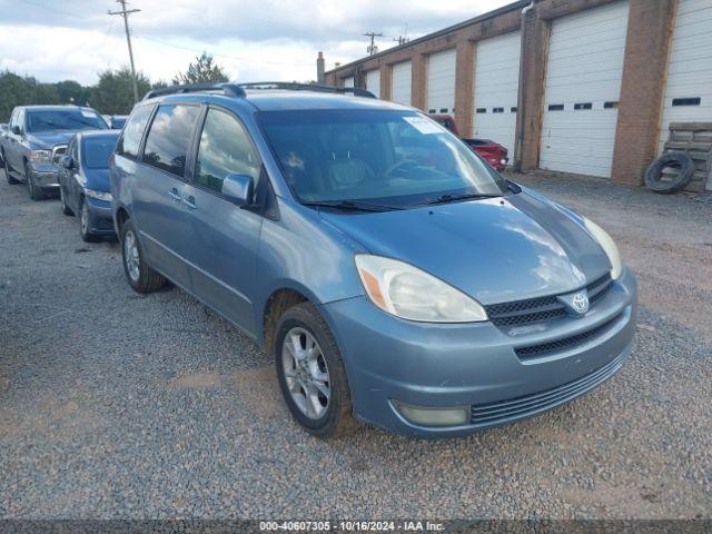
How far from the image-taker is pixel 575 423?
314 centimetres

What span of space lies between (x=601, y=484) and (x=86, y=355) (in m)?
3.44

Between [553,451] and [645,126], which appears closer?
[553,451]

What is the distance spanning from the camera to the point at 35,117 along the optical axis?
40.0ft

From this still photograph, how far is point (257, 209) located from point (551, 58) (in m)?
15.0

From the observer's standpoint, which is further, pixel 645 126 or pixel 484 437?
pixel 645 126

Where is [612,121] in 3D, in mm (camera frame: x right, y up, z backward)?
(6303, 3569, -13867)

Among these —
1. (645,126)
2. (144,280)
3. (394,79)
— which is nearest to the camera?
(144,280)

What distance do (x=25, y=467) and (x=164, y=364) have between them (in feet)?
4.06

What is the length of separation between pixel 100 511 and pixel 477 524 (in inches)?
65.0

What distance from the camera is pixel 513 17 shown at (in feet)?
56.1

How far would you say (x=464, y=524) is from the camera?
95.1 inches

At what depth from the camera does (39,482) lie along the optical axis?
8.80ft

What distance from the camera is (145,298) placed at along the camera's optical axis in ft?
17.5

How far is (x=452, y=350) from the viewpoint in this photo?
2406 mm

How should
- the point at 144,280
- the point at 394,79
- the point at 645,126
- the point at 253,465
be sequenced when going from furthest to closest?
the point at 394,79 → the point at 645,126 → the point at 144,280 → the point at 253,465

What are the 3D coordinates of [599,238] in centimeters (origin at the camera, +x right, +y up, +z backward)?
(143, 17, -332)

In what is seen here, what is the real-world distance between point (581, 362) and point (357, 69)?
30.0m

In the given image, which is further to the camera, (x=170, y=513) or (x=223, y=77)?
(x=223, y=77)

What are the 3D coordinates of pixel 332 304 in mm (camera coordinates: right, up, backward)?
(-112, -175, -2650)

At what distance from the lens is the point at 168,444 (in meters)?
2.99

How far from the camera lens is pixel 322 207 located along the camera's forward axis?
9.97 ft

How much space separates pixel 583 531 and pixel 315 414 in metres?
1.35
